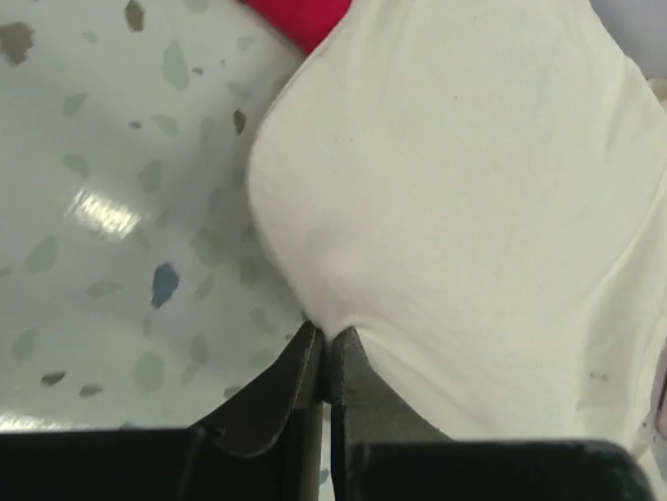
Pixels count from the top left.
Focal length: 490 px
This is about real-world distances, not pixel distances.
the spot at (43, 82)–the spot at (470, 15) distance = 10.1 inches
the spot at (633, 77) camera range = 17.0 inches
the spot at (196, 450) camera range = 1.3 inches
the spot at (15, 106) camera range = 7.9 inches
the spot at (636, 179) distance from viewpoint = 16.9 inches
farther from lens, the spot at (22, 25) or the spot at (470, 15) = the spot at (470, 15)
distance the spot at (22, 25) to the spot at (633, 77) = 18.3 inches
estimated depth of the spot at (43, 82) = 8.1 inches
